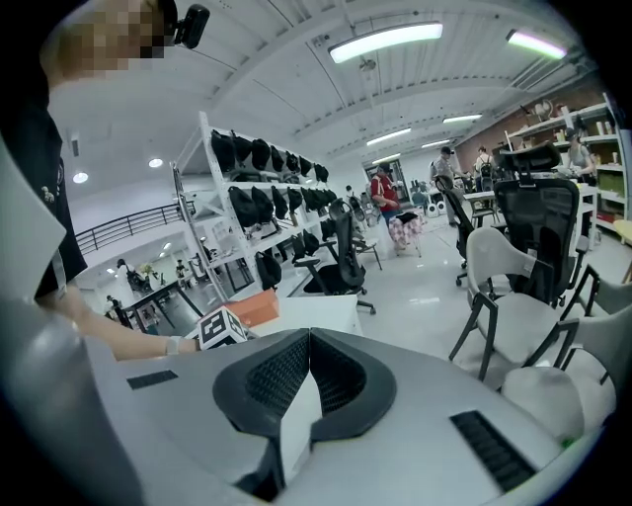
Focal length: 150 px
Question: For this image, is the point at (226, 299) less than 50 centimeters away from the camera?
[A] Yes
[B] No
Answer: [B]

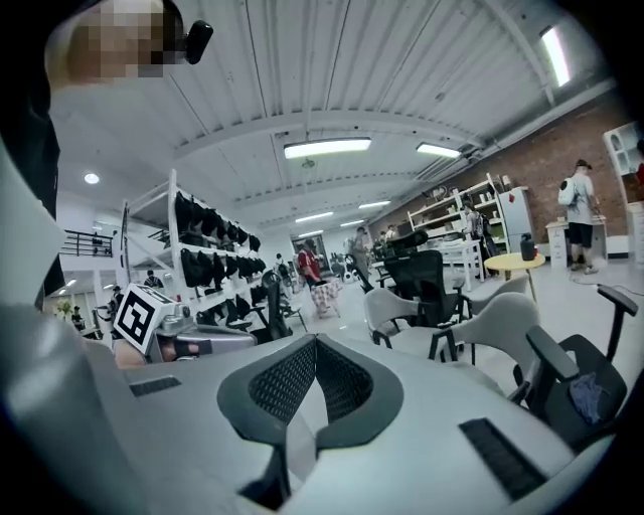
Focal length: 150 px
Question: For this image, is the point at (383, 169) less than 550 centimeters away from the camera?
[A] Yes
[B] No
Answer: [A]

